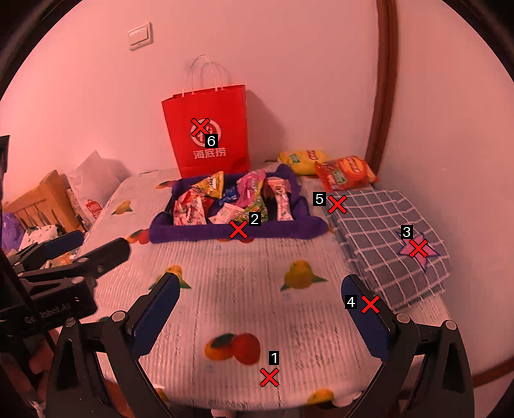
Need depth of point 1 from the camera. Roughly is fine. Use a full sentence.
The z-distance from the camera to point 1 is 209 mm.

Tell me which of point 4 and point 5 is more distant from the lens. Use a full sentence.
Out of point 4 and point 5, the one further from the camera is point 5.

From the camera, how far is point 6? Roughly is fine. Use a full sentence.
Point 6 appears at a camera distance of 477 mm.

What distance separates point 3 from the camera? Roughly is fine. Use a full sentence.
Point 3 lies at roughly 326 mm from the camera.

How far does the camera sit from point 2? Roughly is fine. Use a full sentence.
In camera coordinates, point 2 has a depth of 396 mm.

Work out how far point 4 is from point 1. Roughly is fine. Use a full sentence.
Measured in 3D, the distance from point 4 to point 1 is 227 mm.

